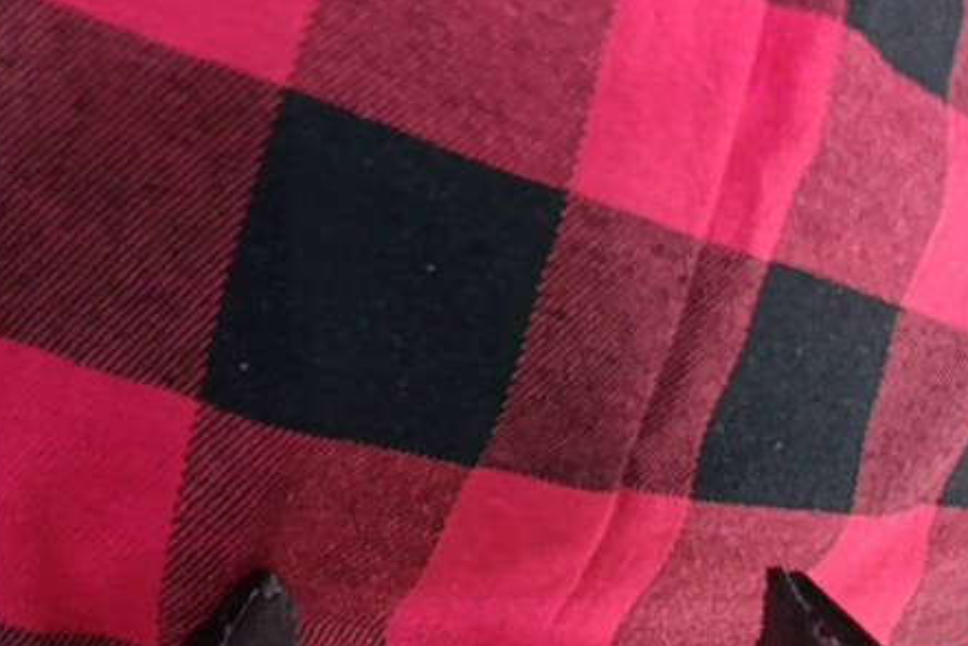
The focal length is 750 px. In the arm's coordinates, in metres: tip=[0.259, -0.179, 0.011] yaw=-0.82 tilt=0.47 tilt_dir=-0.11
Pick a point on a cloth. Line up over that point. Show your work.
Cloth: at (523, 183)
Spot straight below the gripper: (501, 574)
Gap right in the image ≈ 0.004 m
Gap up in the image ≈ 0.057 m
Image right, in the arm's axes = (cos(yaw), sin(yaw)) = (cos(-0.82), sin(-0.82)) = (0.682, -0.731)
Image up, in the arm's axes = (-sin(yaw), cos(yaw)) = (0.731, 0.682)
Move = gap right × image right + gap up × image up = 0.004 × (0.682, -0.731) + 0.057 × (0.731, 0.682) = (0.044, 0.036) m
Goal = tip + move = (0.259, -0.179) + (0.044, 0.036) = (0.303, -0.143) m
Length of the move = √(0.044² + 0.036²) = 0.057 m
Lined up already (within 0.02 m)? 0.057 ≥ 0.02, so no
